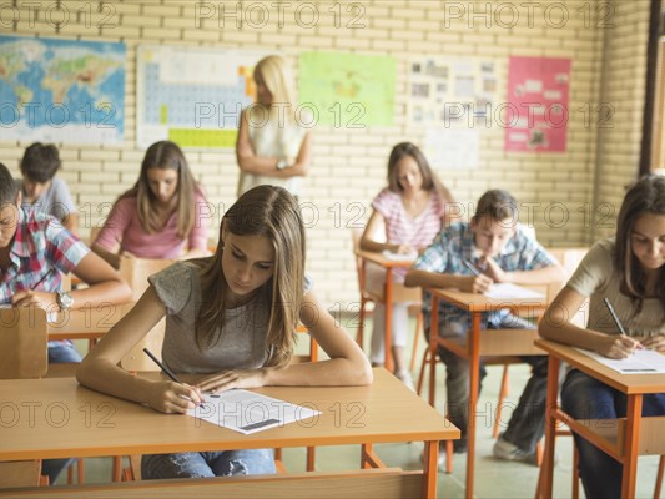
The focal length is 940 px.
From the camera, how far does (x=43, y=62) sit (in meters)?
6.59

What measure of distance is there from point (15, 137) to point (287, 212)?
4.82m

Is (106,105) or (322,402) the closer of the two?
(322,402)

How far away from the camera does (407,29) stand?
721 centimetres

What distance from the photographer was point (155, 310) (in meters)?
2.41

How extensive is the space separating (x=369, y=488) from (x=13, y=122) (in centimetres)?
521

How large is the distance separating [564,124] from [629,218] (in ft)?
15.3

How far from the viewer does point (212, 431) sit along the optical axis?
6.65ft

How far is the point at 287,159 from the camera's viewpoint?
5.61 m

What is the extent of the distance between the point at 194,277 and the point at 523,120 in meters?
5.57

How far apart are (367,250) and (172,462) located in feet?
10.2

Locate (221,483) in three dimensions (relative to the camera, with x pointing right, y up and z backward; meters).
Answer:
(-0.24, -0.51, -2.05)

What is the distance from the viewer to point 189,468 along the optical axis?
2254 millimetres

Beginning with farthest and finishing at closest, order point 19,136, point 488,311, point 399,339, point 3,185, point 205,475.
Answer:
point 19,136
point 399,339
point 488,311
point 3,185
point 205,475

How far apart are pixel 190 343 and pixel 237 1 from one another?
4.83 metres

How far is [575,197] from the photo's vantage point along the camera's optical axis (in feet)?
25.5

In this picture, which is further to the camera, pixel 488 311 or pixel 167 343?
pixel 488 311

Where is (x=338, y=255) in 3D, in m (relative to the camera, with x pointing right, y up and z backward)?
(0.05, -0.04, -7.31)

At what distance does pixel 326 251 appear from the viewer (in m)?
7.27

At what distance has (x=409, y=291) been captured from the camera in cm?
504

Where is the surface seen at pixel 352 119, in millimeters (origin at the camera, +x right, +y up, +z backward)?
(152, 995, -7187)

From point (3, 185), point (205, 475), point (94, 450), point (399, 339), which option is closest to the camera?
point (94, 450)

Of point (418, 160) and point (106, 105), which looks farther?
point (106, 105)
